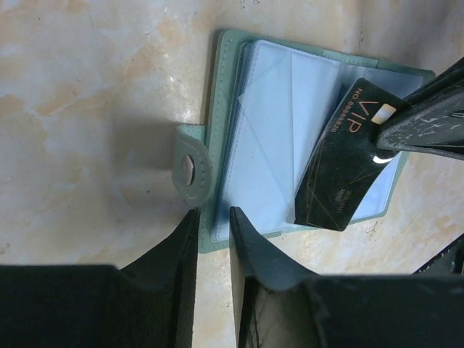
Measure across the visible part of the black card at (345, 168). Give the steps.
True size ~ 8.2 cm
Edge pixels: (314, 226), (387, 92)
Size in pixels = sqrt((387 - 314)**2 + (226 - 92)**2) = 153 px
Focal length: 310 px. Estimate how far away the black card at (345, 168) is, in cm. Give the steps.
Depth = focal length * true size / size in pixels = 310 * 8.2 / 153 = 16.6 cm
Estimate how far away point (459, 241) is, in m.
0.337
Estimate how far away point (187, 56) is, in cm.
12.6
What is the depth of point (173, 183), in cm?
14.0
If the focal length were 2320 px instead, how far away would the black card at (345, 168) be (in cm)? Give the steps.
Depth = focal length * true size / size in pixels = 2320 * 8.2 / 153 = 124.3 cm
